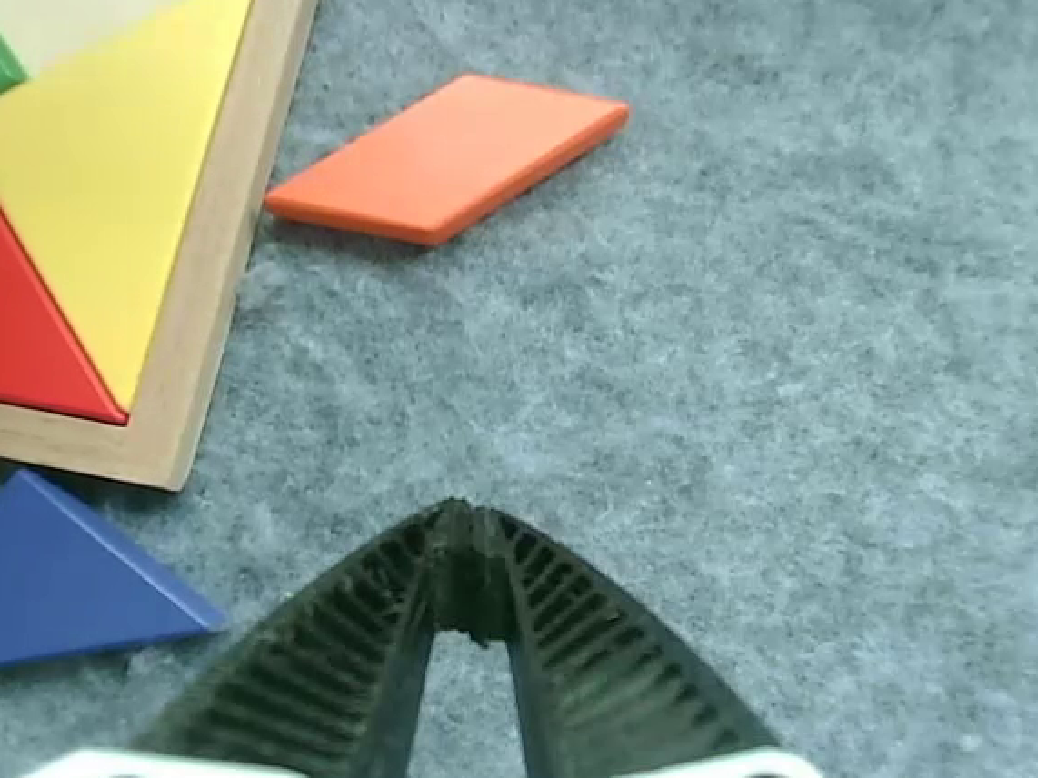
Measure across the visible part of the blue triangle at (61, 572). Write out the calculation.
Physical size ~ 3.0 cm
Opposite edges: (48, 482), (73, 653)
Apparent size = sqrt((73 - 48)**2 + (653 - 482)**2) = 173 px
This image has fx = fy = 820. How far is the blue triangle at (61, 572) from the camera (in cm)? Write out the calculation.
Depth = focal length * physical size / apparent size = 820 * 3.0 / 173 = 14.2 cm
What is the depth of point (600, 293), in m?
0.167
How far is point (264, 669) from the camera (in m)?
0.087
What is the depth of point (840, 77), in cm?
17.9
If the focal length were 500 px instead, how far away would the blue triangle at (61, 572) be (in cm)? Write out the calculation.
Depth = focal length * physical size / apparent size = 500 * 3.0 / 173 = 8.7 cm
